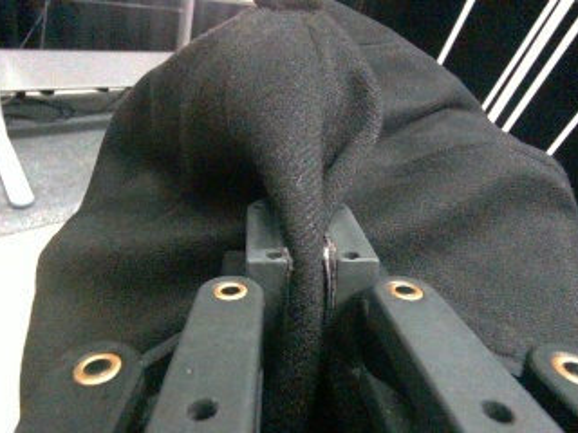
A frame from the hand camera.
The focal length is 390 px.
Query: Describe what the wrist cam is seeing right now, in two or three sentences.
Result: A two-fingered gripper with dark grey fingers and copper-coloured rings at its joints is in the foreground, with a fold of dark fabric between its fingertips. The fabric fills most of the view and is bunched up around the grip. Behind it there's a grey floor, some pale frame-like structure on the left and thin white bars against a dark background at top right.
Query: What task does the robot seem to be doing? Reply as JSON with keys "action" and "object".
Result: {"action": "grasping or handling", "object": "dark fabric item"}
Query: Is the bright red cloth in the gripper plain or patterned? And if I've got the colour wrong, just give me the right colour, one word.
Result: Black
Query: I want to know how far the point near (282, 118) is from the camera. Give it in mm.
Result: ~90 mm
